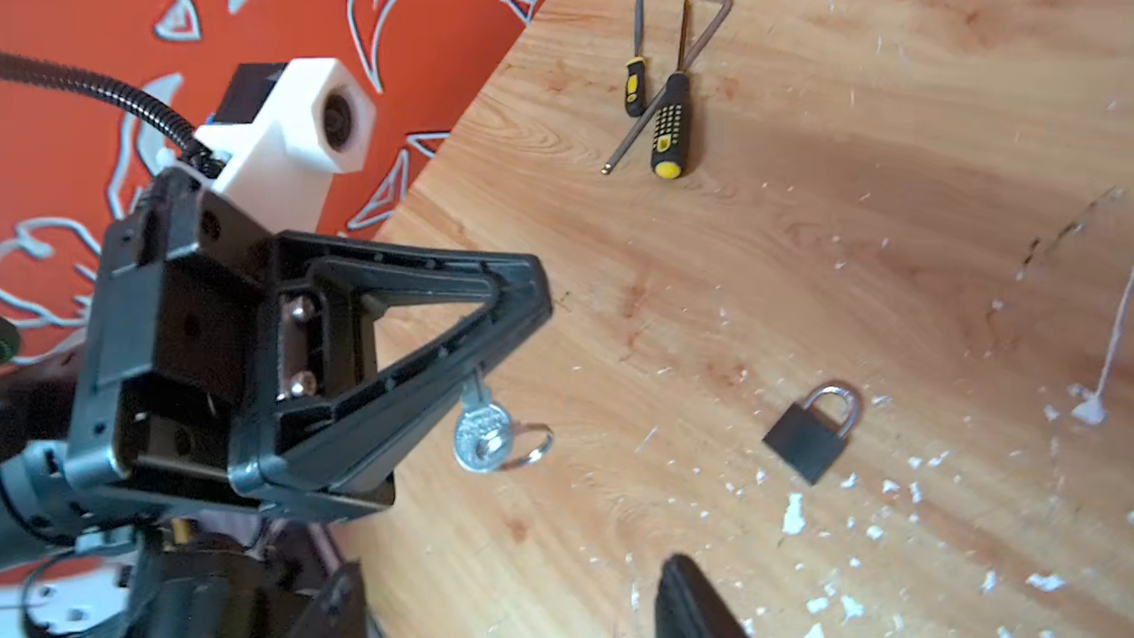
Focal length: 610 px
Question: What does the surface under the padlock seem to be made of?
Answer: Wood or wood-look laminate

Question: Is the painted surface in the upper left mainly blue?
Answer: No, it is mainly orange-red with pale line drawings.

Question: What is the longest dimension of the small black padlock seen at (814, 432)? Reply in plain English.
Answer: Somewhere around 54 mm.

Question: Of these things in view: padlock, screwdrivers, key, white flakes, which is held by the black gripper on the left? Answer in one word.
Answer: Key

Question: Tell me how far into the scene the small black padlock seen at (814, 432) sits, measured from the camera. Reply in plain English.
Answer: Its depth is about 332 mm.

